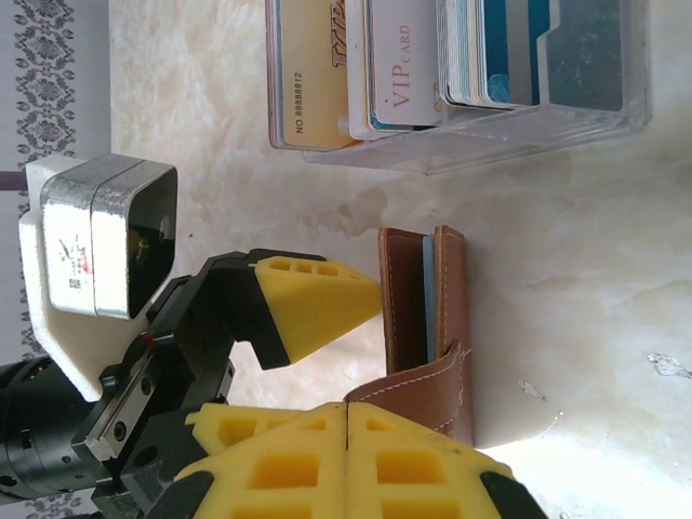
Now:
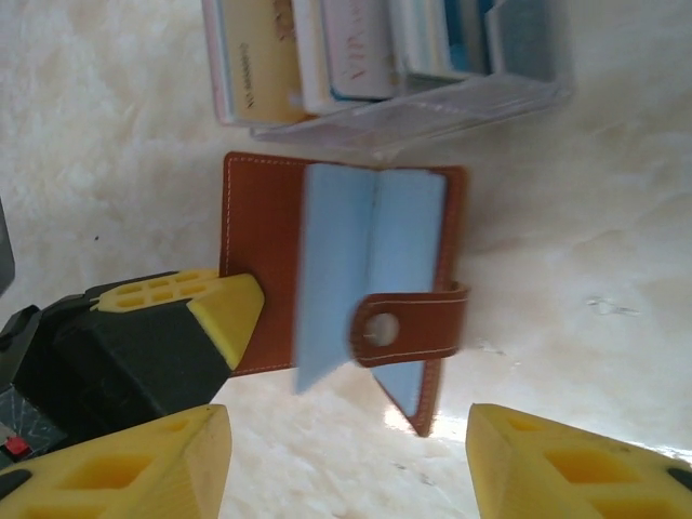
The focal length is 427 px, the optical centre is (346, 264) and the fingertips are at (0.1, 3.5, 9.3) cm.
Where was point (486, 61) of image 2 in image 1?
[534, 90]
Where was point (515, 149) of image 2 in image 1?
[576, 180]
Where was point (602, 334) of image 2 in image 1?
[662, 397]
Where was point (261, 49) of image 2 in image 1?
[315, 76]
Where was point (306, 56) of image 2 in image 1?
[353, 84]
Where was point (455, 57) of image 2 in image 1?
[494, 88]
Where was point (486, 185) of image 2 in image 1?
[541, 215]
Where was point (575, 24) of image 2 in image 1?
[657, 43]
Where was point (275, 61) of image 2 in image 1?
[328, 87]
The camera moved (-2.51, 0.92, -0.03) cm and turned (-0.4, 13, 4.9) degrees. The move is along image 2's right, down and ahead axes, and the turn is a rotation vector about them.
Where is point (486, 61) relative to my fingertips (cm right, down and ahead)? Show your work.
In image 1: (534, 90)
Lens distortion: small
With the camera's turn undone = (534, 90) rotated by (0.4, -13, -4.9) degrees = (413, 87)
Disparity in x = 413 - 486 = -73 px
Pixels from centre = 413 - 346 = 67 px
Depth = (focal length * move right - pixels from centre * move ahead) / disparity = (427 * (-2.51) - 67 * (-0.03)) / (-73) = (-1071.77 - (-2.01)) / (-73) = -1069.76 / (-73) = 14.7 cm
Right of the camera = (x - centre x) * depth / focal length = (486 - 346) * 14.7 / 427 = 4.8 cm
Down from the camera = (y - centre y) * depth / focal length = (61 - 264) * 14.7 / 427 = -7.0 cm
From the fingertips = (right, down, depth) - fingertips = (4.8, -7.0, 14.7) - (0.1, 3.5, 9.3) = (4.7, -10.5, 5.4) cm
Would closing now pinch that exact spot? no
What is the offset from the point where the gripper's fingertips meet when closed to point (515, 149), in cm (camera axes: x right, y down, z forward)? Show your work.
In image 1: (576, 180)
Lens distortion: small
With the camera's turn undone = (576, 180) rotated by (0.4, -13, -4.9) degrees = (456, 170)
Disparity in x = 456 - 515 = -59 px
Pixels from centre = 456 - 346 = 110 px
Depth = (focal length * move right - pixels from centre * move ahead) / disparity = (427 * (-2.51) - 110 * (-0.03)) / (-59) = (-1071.77 - (-3.3)) / (-59) = -1068.47 / (-59) = 18.1 cm
Right of the camera = (x - centre x) * depth / focal length = (515 - 346) * 18.1 / 427 = 7.2 cm
Down from the camera = (y - centre y) * depth / focal length = (149 - 264) * 18.1 / 427 = -4.9 cm
From the fingertips = (right, down, depth) - fingertips = (7.2, -4.9, 18.1) - (0.1, 3.5, 9.3) = (7.1, -8.4, 8.8) cm
Would closing now pinch that exact spot? no
